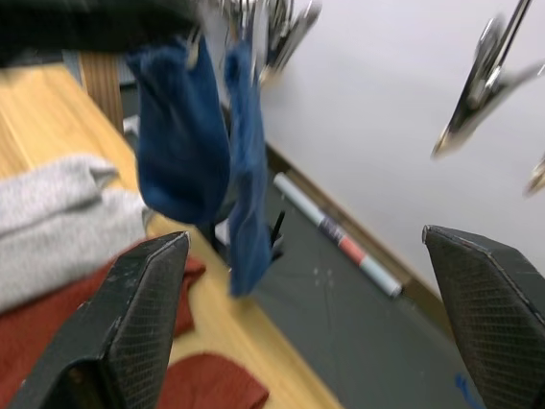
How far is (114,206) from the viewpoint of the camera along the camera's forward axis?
352 mm

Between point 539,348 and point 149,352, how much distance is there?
0.227ft

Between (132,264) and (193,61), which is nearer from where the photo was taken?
(132,264)

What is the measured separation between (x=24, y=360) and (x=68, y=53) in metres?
0.222

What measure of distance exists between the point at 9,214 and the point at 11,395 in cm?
15.6

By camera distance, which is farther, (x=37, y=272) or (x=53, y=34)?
(x=37, y=272)

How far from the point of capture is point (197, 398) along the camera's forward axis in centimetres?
25.1

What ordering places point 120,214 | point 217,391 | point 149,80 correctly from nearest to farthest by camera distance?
point 149,80 → point 217,391 → point 120,214

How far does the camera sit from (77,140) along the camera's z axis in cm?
42.4

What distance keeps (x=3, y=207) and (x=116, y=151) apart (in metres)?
0.135

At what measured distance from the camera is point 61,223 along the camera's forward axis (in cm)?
32.9

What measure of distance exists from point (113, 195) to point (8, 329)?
0.145 meters

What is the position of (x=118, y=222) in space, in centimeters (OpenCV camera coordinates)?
(-13.9, 1.6, 34.0)

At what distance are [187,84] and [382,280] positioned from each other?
109.9 centimetres

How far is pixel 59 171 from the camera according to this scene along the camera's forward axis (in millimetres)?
367

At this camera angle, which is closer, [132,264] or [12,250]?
[132,264]

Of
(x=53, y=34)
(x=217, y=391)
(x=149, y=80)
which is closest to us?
(x=53, y=34)

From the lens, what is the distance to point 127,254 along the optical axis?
0.271 feet

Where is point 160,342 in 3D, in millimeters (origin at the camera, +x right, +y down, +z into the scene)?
(-24, 29, 80)

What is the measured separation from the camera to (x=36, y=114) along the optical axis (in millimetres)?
437

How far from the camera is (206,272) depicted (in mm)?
322

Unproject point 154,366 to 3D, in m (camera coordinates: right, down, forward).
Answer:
(-0.023, 0.032, 0.075)

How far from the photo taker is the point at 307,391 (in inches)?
10.27
